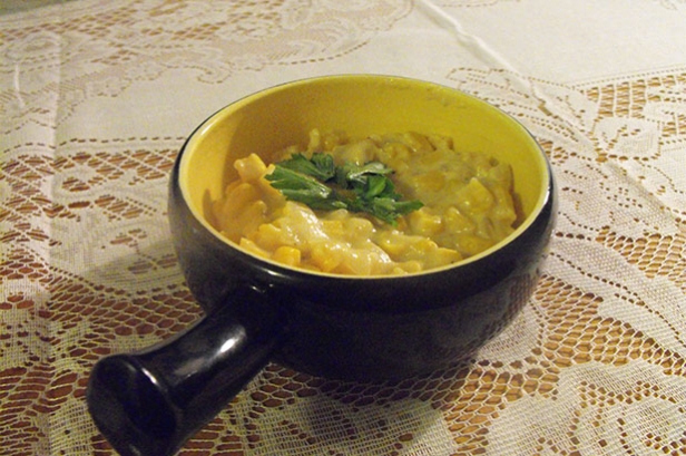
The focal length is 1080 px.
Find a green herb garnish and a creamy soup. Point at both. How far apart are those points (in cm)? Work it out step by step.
Green herb garnish: pixel (341, 186), depth ≈ 39.0 cm
Creamy soup: pixel (363, 236), depth ≈ 36.3 cm
Gap in the image plane ≈ 1.9 cm
Depth gap = 39.0 − 36.3 = 2.7 cm
Distance = √(gap in the image plane² + depth gap²) = √(1.9² + 2.7²) = 3.3 cm
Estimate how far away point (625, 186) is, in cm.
45.6
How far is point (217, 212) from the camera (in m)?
0.386
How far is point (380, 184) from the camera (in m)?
0.382
